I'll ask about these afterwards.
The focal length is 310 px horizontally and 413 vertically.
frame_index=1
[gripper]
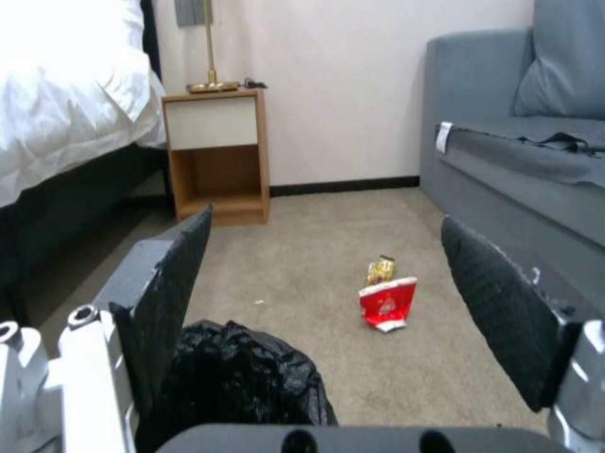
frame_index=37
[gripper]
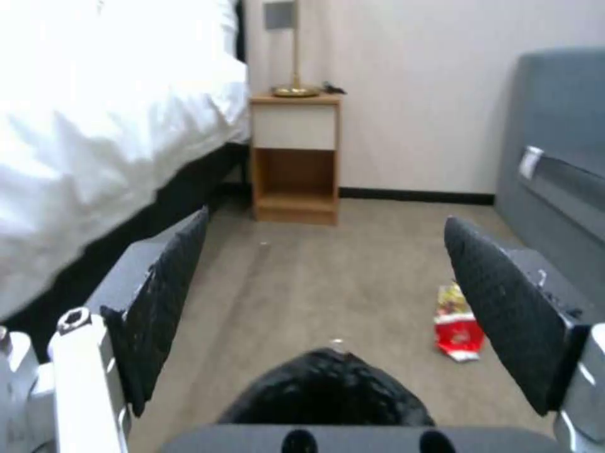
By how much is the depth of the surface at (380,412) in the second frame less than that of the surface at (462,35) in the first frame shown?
1.05 m.
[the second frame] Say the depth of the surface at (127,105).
0.66 m.
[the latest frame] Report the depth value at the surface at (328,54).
1.58 m.
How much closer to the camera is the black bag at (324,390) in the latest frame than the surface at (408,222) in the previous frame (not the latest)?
0.95 m.
